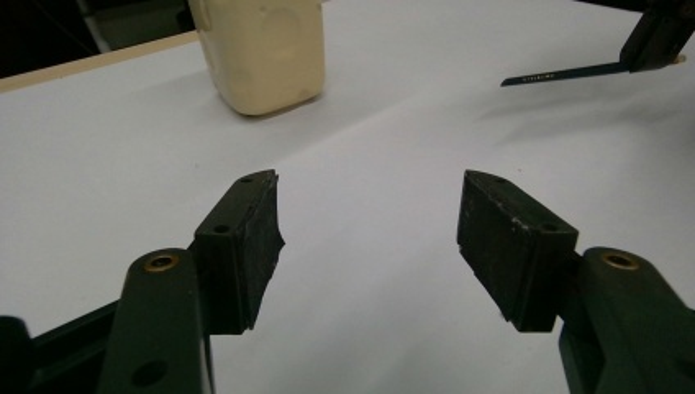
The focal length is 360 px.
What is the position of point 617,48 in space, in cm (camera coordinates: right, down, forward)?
(28.9, -15.9, 37.8)

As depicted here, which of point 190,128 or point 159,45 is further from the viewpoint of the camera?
point 159,45

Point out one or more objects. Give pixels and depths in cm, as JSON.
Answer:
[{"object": "cup", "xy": [264, 54], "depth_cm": 25.0}]

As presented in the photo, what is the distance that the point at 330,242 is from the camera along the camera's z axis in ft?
0.638

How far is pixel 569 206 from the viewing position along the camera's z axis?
211 mm

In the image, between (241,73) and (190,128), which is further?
(190,128)

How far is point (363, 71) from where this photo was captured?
1.139 ft

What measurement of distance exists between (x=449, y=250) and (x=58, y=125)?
0.319 meters

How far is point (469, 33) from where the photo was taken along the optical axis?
1.361 feet

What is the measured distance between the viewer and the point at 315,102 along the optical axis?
0.305 metres

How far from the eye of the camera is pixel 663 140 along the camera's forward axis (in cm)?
25.7

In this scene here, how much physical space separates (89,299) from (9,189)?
0.127m

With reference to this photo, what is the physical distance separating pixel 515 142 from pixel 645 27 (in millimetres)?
114

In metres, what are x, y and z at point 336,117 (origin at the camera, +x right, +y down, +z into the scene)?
(-0.008, -0.064, 0.287)

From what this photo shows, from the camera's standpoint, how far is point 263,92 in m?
0.267

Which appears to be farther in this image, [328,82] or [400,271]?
[328,82]

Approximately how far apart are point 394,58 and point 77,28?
174.6 centimetres

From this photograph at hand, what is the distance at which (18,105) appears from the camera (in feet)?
1.029
